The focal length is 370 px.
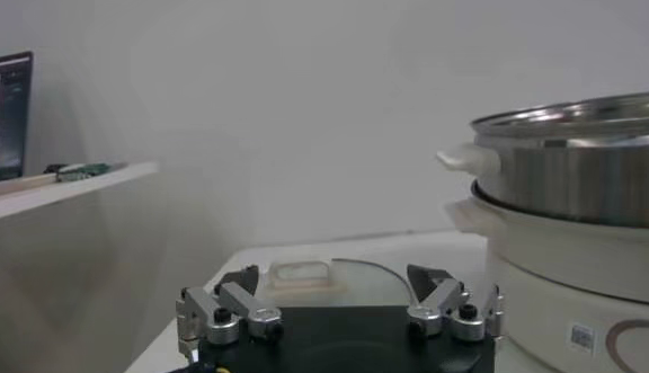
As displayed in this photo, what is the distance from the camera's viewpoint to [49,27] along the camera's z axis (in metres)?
0.716

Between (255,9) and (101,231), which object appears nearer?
(255,9)

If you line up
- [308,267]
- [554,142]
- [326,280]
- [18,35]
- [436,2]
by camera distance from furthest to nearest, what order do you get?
[18,35] → [436,2] → [308,267] → [326,280] → [554,142]

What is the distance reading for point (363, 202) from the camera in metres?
0.720

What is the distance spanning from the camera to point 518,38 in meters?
0.621

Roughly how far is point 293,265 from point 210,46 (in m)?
0.433

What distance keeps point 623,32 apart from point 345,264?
580mm

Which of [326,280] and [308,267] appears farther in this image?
[308,267]

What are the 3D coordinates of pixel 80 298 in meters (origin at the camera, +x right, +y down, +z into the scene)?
(-0.579, 0.264, 0.855)

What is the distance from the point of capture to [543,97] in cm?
63.5

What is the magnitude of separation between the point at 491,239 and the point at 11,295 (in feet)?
3.569

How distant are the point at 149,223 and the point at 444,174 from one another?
61.7 centimetres

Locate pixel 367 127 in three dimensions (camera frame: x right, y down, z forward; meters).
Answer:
(0.079, -0.108, 0.687)

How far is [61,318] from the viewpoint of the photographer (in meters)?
0.876

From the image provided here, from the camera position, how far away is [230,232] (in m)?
0.770

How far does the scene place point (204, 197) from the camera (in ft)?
2.488

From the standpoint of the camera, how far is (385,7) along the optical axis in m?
0.637

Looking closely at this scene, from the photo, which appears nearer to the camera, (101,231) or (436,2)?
(436,2)

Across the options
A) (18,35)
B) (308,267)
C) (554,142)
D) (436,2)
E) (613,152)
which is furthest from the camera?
(18,35)

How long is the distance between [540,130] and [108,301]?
928 mm

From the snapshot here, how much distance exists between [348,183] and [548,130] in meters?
0.457

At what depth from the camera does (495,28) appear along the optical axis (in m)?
0.622

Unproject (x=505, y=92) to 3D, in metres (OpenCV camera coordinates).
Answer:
(0.311, -0.161, 0.642)
